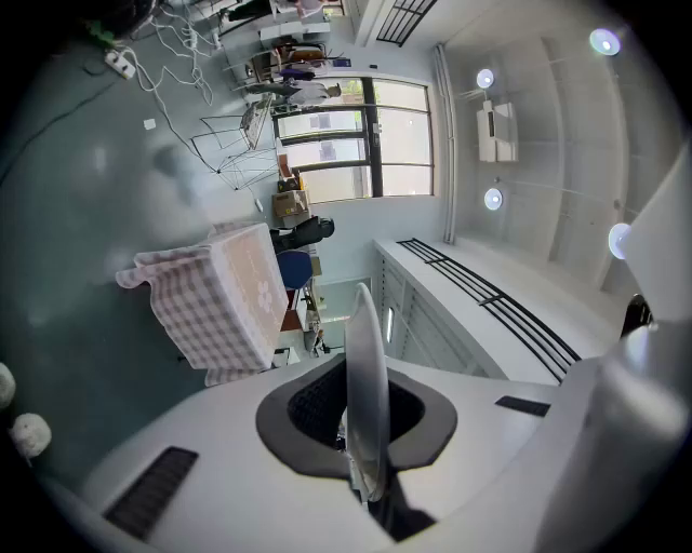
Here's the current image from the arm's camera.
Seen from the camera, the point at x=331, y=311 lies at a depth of 541.7 cm.
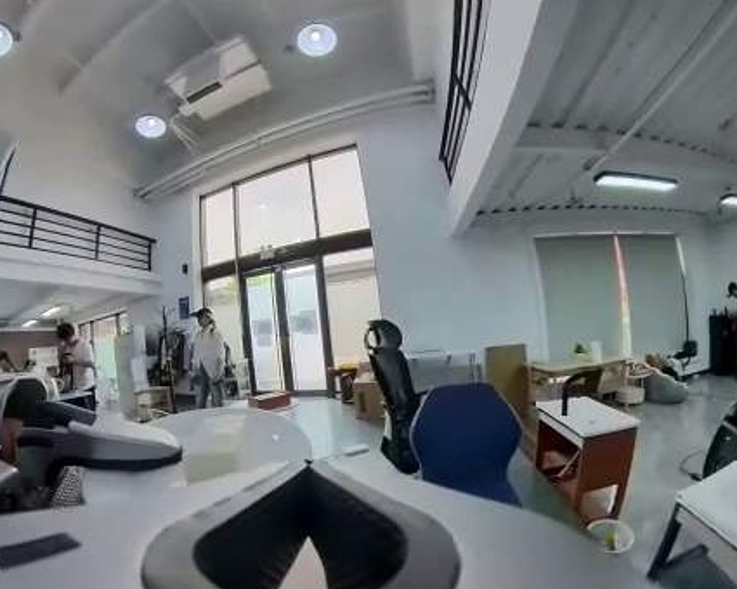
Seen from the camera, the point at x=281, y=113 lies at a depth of 416.8 cm.
